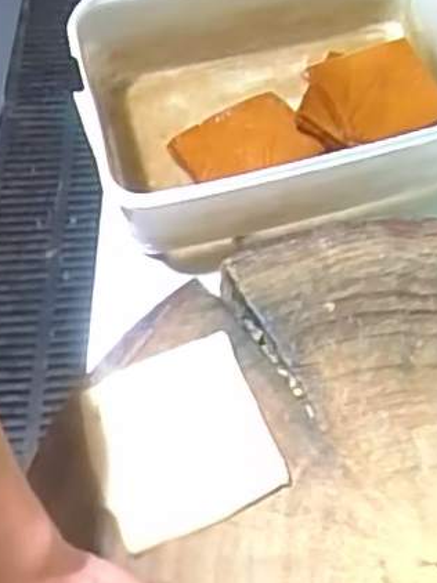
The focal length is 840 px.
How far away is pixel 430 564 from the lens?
456 mm

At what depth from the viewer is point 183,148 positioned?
2.205 feet

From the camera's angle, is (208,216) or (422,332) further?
(208,216)

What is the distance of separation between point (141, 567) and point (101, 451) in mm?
69

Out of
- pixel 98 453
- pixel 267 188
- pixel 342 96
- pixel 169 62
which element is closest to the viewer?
pixel 98 453

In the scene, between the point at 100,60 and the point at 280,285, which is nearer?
the point at 280,285

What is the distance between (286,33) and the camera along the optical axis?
2.391 feet

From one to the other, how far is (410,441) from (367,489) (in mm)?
38

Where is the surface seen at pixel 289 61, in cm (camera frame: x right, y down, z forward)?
(6.3, -20.5, 73.9)

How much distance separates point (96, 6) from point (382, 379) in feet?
1.219

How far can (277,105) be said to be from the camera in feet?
2.241

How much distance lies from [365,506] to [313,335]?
105 mm

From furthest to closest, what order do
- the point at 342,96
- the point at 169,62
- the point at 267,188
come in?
the point at 169,62
the point at 342,96
the point at 267,188

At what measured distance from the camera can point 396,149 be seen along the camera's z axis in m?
0.583

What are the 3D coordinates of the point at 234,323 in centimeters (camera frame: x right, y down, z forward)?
(1.0, 2.0, 52.2)

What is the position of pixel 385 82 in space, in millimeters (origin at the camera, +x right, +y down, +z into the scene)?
(139, -176, 689)

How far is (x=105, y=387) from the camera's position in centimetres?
50.1

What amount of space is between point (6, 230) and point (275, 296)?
4.128 ft

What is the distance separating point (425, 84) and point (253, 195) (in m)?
0.201

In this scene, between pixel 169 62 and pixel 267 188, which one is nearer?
pixel 267 188

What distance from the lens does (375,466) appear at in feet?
1.574

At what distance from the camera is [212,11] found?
2.277 feet

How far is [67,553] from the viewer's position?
42.6cm
